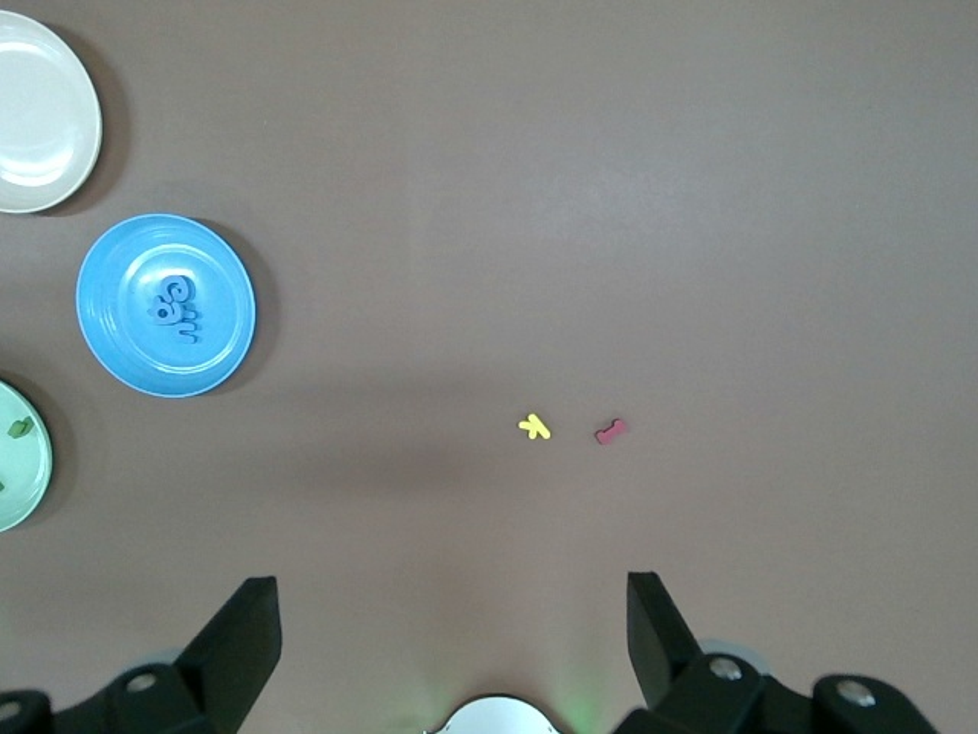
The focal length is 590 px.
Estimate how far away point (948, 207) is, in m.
0.608
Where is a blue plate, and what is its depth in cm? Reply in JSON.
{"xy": [164, 298], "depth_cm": 64.8}
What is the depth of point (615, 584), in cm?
69.4
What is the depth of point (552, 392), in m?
0.659
